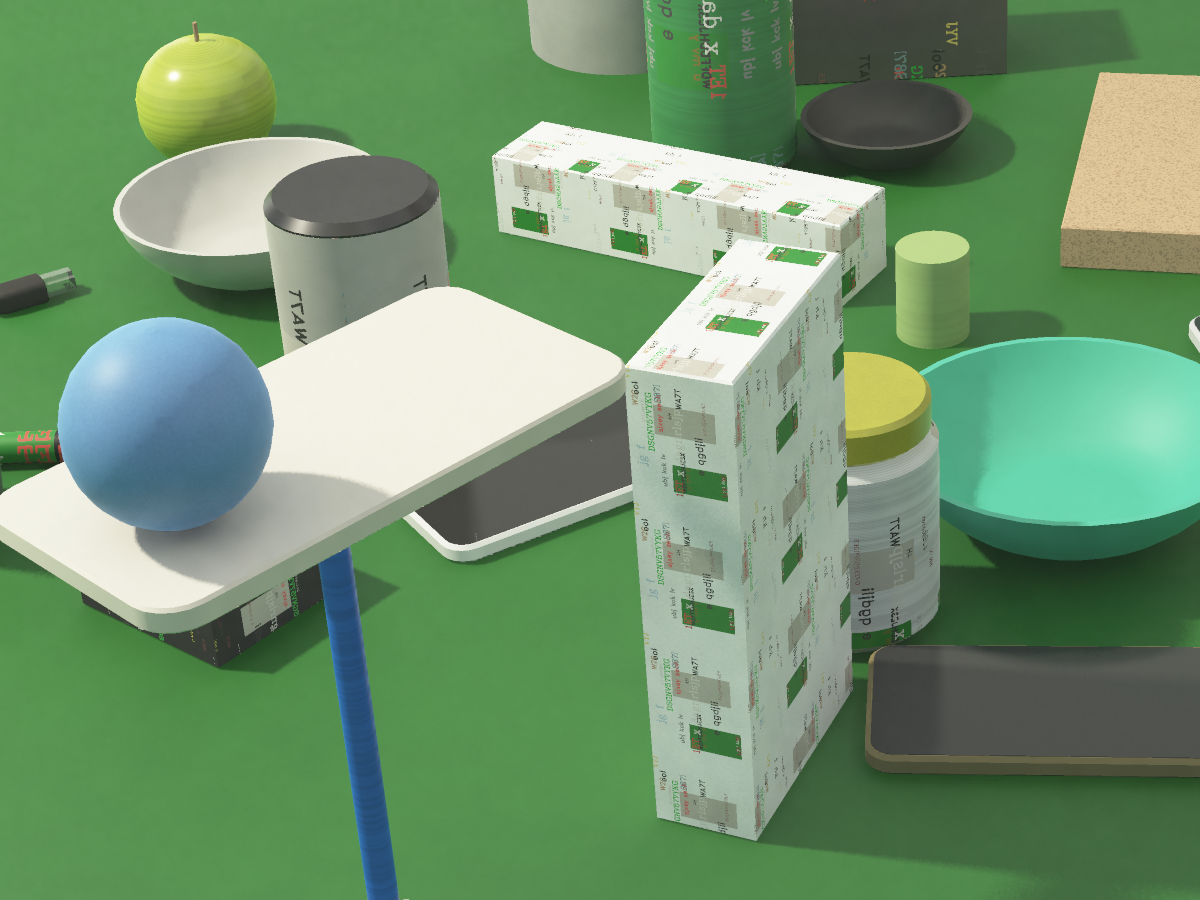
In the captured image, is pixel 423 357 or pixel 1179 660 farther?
pixel 1179 660

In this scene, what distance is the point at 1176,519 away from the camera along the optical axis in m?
1.01

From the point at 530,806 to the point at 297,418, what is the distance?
0.22m

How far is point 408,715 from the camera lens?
998 mm

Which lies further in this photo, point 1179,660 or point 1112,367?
point 1112,367

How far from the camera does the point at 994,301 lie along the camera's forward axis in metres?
1.24

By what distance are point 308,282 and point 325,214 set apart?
0.03 meters

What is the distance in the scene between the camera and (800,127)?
4.669ft

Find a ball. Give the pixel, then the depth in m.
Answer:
(165, 424), 0.694 m

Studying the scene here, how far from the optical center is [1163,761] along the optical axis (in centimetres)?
93.1

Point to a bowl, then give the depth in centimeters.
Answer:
(1067, 445), 111.7 centimeters

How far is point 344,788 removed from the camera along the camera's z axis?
3.158 ft

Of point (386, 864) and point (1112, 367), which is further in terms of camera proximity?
point (1112, 367)

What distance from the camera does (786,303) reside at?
872mm

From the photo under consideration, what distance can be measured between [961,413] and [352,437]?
0.41m

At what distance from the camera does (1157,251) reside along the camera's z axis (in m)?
1.25

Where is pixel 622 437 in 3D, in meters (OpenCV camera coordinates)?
(0.009, -0.005, 1.144)

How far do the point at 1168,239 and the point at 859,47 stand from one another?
0.894 feet

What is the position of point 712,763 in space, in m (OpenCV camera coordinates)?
(0.038, 0.105, 0.911)
